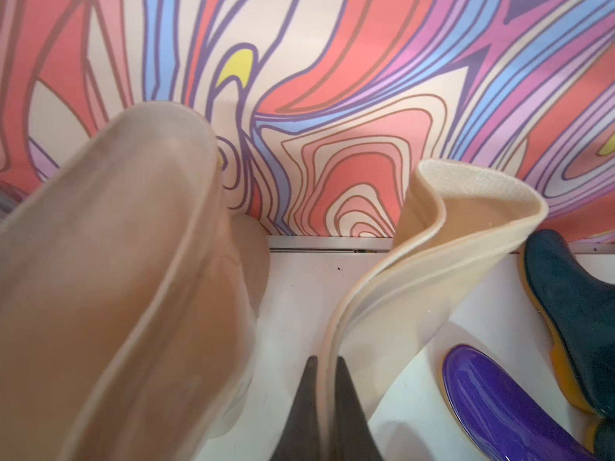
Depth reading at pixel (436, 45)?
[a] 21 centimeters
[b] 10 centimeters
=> a
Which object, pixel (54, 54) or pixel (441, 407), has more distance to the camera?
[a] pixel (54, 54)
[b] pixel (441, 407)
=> b
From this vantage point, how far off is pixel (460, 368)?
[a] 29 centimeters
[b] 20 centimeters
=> a
